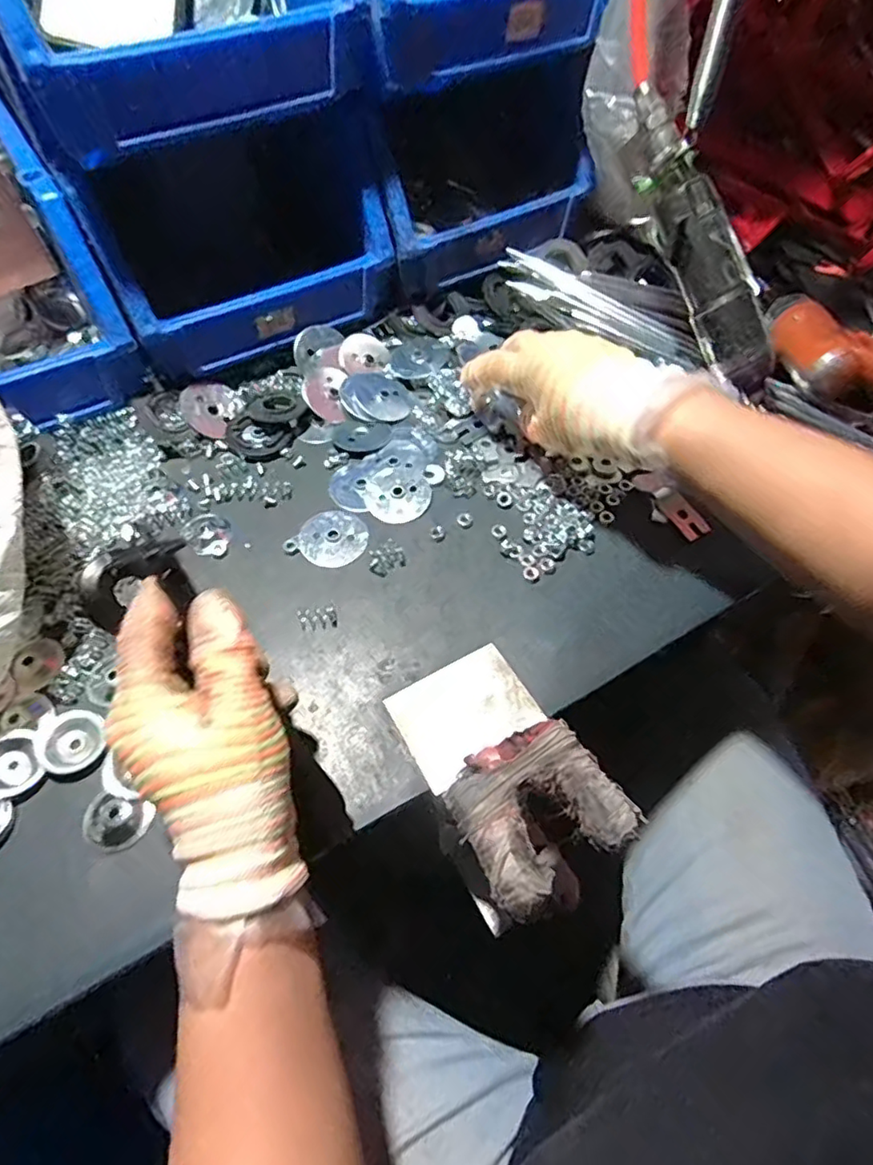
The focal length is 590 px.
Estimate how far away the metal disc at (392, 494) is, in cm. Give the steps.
Edges: (361, 493), (432, 493)
True size across the line of sight ≈ 5.0 cm
Size in the image = 432 - 361 = 71 px
Distance = focal length × true size / size in the image = 590 × 5.0 / 71 = 41.5 cm
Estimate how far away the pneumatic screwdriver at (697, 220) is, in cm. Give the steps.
Edges: (636, 87), (757, 390)
True size across the line of sight ≈ 22.2 cm
Size in the image = √((757 - 636)² + (390 - 87)²) = 326 px
Distance = focal length × true size / size in the image = 590 × 22.2 / 326 = 40.2 cm
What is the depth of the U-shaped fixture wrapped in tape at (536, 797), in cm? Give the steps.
Edges: (462, 771), (574, 903)
True size across the line of sight ≈ 8.6 cm
Size in the image = √((574 - 462)² + (903 - 771)²) = 173 px
Distance = focal length × true size / size in the image = 590 × 8.6 / 173 = 29.3 cm
